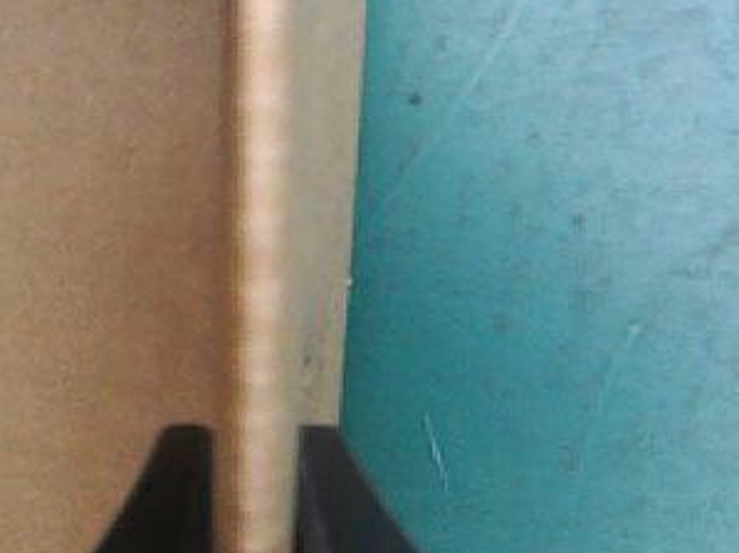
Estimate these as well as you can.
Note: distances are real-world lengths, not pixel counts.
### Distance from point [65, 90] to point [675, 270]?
9.9 centimeters

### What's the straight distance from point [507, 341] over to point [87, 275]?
6.8 centimeters

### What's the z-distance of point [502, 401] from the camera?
19.8 centimeters

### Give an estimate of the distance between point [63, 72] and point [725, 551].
12.6 centimeters

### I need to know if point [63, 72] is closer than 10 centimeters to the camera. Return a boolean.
false

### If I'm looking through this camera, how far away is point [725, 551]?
19.8 centimeters

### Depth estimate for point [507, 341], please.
19.6 centimeters

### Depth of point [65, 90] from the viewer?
19.0 centimeters

